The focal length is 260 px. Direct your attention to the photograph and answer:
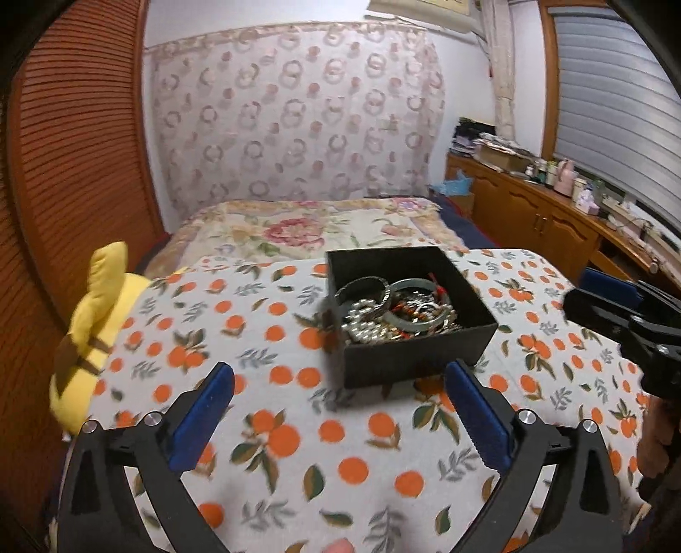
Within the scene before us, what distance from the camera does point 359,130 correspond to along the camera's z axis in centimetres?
175.8

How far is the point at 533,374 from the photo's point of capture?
20.2 cm

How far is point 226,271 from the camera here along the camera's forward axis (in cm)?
34.0

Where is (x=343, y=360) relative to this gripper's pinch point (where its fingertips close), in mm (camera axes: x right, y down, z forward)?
(3, 17, 59)

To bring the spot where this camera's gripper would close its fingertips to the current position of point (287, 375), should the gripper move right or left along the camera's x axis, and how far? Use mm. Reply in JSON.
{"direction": "left", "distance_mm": 45}

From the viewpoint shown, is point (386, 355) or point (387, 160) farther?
point (387, 160)

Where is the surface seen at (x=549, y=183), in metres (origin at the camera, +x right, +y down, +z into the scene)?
(1.426, -0.726, 1.242)

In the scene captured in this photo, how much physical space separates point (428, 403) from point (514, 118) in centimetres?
235.1

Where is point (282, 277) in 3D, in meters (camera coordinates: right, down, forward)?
(-0.074, -0.016, 0.330)

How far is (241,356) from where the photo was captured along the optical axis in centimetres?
22.8

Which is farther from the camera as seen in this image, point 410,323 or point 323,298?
point 323,298

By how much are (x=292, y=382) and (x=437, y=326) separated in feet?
0.46

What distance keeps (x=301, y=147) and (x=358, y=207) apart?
2.906 ft

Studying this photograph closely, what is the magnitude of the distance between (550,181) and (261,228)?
184.3cm

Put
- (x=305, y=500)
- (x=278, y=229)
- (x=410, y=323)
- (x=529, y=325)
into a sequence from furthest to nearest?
(x=278, y=229) > (x=529, y=325) > (x=410, y=323) > (x=305, y=500)

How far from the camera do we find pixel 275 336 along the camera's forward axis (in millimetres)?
251

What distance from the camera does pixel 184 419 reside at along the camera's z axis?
6.7 centimetres

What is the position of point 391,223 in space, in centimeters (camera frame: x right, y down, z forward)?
(24.0, -30.5, 117.4)

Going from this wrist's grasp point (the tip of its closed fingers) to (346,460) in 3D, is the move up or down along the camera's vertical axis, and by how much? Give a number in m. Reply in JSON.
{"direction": "down", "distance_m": 0.086}

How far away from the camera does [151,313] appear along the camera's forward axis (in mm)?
268

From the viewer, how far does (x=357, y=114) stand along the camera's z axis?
5.498 ft

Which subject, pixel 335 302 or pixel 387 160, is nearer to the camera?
pixel 335 302

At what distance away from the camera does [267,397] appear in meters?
0.20

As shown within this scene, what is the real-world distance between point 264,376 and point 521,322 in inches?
11.55

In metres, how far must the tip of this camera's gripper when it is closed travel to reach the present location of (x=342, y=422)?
0.08

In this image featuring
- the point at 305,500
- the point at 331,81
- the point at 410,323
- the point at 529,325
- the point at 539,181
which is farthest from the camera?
the point at 331,81

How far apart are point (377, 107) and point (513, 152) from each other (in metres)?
1.06
